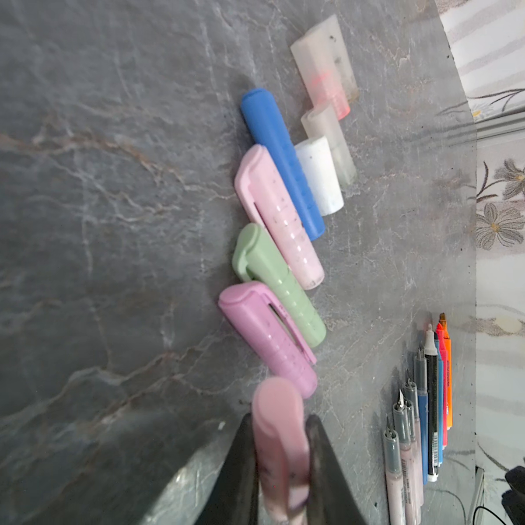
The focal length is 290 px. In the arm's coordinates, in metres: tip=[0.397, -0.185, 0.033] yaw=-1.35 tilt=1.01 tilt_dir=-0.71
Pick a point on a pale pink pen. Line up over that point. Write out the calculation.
Pale pink pen: pixel (281, 445)
Where the gripper would land: (244, 411)
Gap right in the image: about -0.016 m, after correcting for the viewing angle (in raw pixels, the point is right of the landing spot)
Gap up in the image: about 0.005 m, after correcting for the viewing angle (in raw pixels, the point is below the landing spot)
Image right, in the arm's axes = (cos(yaw), sin(yaw)) = (cos(-1.35), sin(-1.35)) = (0.219, -0.976)
Image up, in the arm's axes = (-sin(yaw), cos(yaw)) = (0.976, 0.219)
Move = gap right * image right + gap up * image up = -0.016 * (0.219, -0.976) + 0.005 * (0.976, 0.219) = (0.001, 0.017) m
New position = tip + move = (0.397, -0.185) + (0.001, 0.017) = (0.398, -0.168) m
Distance to move = sqrt(0.001^2 + 0.017^2) = 0.017 m
Lined up before moving (within 0.02 m)? 0.017 < 0.02, so yes
